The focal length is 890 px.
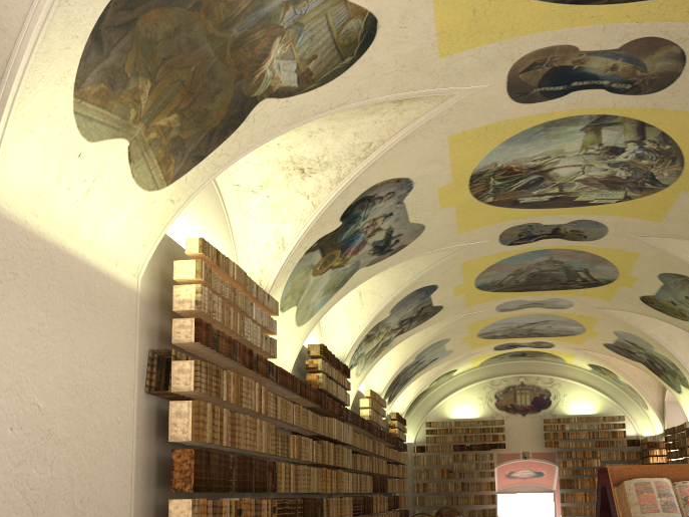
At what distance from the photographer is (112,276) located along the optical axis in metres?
9.36

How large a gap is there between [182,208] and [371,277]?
8.83 m

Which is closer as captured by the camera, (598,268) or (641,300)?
(598,268)

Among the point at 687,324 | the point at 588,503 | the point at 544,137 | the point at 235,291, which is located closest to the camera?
the point at 235,291

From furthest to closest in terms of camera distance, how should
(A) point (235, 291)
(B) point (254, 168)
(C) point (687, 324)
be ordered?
(C) point (687, 324)
(B) point (254, 168)
(A) point (235, 291)

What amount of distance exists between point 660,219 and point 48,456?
556 inches

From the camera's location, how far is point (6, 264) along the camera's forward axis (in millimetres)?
7292

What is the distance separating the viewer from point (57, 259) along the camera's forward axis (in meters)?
8.17

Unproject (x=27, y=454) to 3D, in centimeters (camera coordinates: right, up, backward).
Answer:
(-262, -162, -738)

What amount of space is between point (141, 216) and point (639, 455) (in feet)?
103

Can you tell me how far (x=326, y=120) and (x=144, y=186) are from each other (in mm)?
3808

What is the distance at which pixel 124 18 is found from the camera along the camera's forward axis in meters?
7.73

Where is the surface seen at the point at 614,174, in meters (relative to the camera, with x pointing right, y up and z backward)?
(4.97, 1.55, -16.33)

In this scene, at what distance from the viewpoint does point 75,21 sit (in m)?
7.29

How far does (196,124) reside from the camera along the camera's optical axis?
31.8 feet

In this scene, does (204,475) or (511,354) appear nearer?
(204,475)

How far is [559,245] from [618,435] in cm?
1840

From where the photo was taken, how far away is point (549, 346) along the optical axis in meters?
35.1

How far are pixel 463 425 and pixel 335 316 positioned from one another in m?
17.7

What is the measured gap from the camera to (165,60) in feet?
28.0

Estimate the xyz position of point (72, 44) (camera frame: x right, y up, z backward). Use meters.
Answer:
(-2.18, 1.71, -7.41)

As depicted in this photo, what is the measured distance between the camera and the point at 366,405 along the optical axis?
83.7 feet

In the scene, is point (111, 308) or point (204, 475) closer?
point (111, 308)
